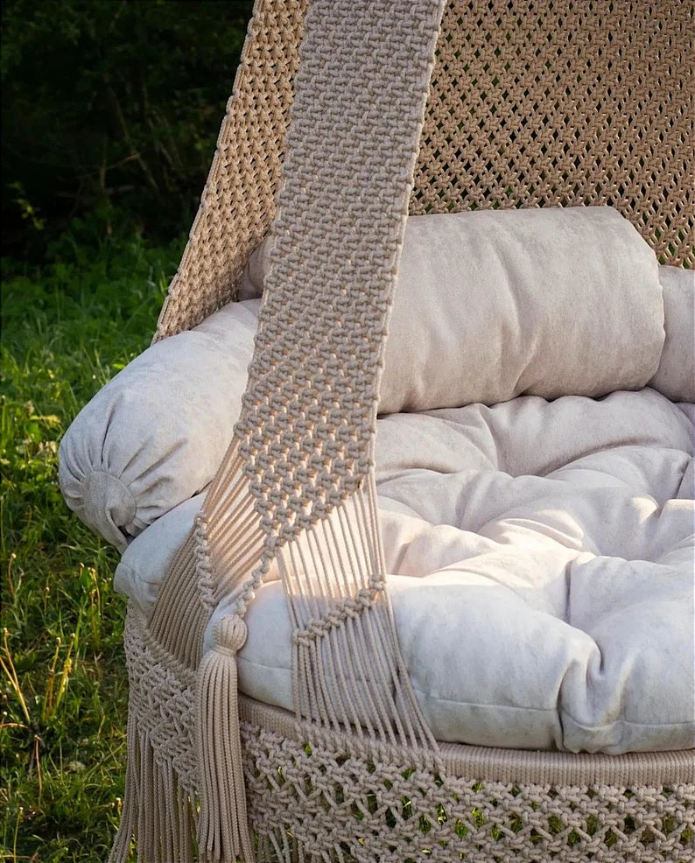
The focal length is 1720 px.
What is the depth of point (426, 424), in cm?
240.4
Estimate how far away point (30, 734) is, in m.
2.530
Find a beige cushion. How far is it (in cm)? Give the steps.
Location: (518, 571)
Edges: (120, 585), (689, 567)
Span in pixels = sqrt((689 - 120)^2 + (585 - 567)^2) = 569 px
Actual span ≈ 64.0 cm
Distance from the camera = focal length * actual span / span in pixels = 1720 * 64.0 / 569 = 193.5 cm
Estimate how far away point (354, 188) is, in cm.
180.6
